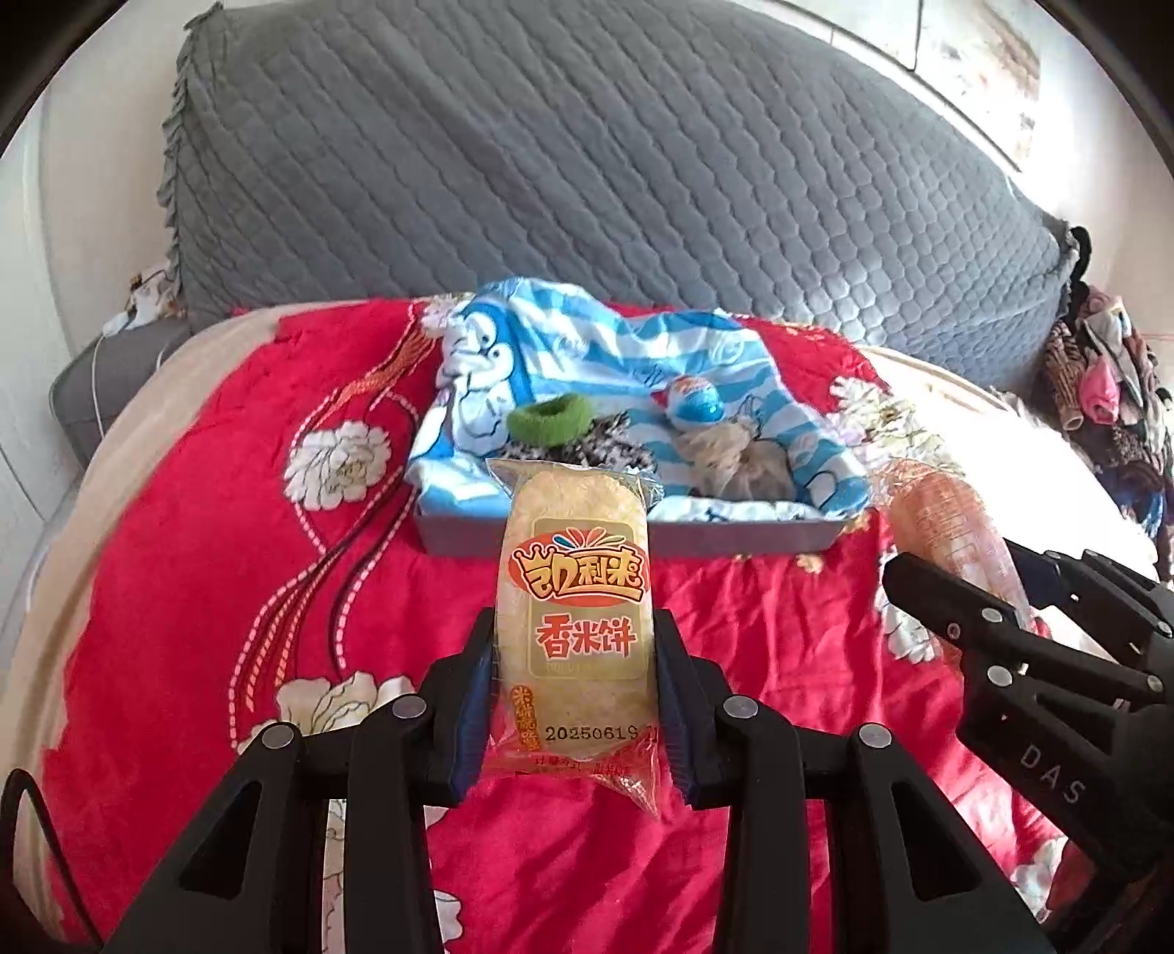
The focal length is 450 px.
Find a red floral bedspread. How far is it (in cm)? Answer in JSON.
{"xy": [218, 577], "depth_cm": 22.9}
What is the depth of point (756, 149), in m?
0.493
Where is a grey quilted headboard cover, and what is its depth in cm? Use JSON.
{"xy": [695, 153], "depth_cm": 49.8}
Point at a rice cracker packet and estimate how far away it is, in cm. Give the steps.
Position in the image: (577, 667)
Opposite edges: (496, 635), (652, 638)
Size in the image = √((652 − 496)² + (638 − 635)²) = 156 px
Physical size ≈ 3.7 cm
Distance from the camera = focal length × physical size ÷ size in the image = 450 × 3.7 ÷ 156 = 10.7 cm
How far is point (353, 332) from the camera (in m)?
0.438
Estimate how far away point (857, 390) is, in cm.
46.8
